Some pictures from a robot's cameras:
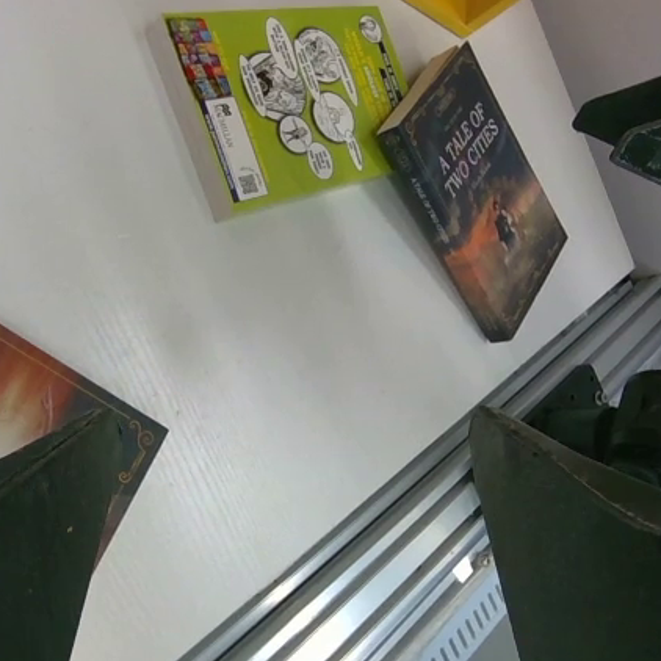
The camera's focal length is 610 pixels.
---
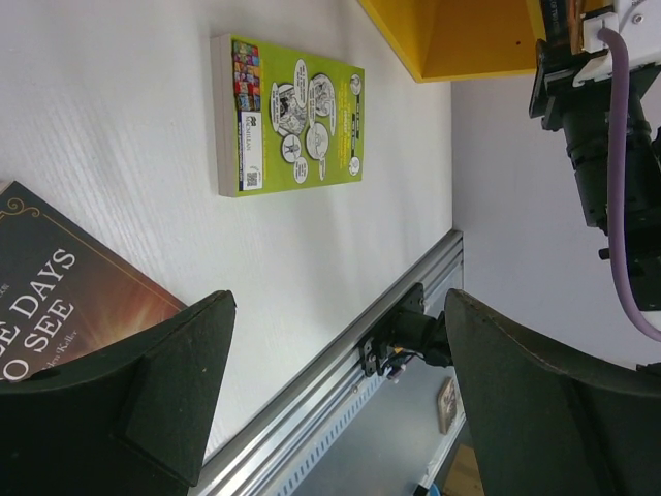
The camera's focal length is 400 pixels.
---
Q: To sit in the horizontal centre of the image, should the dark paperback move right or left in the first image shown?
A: left
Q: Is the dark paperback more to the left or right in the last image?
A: left
